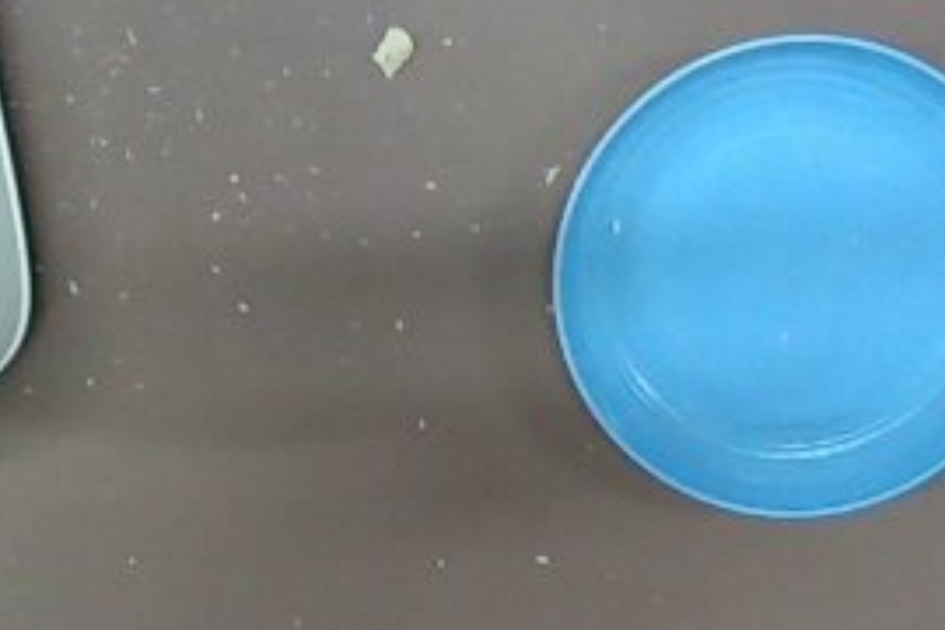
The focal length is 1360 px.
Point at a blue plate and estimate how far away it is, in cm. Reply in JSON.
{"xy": [796, 260], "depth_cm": 56.1}
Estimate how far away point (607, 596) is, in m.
0.590
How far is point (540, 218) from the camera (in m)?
0.561
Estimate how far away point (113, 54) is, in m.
0.545
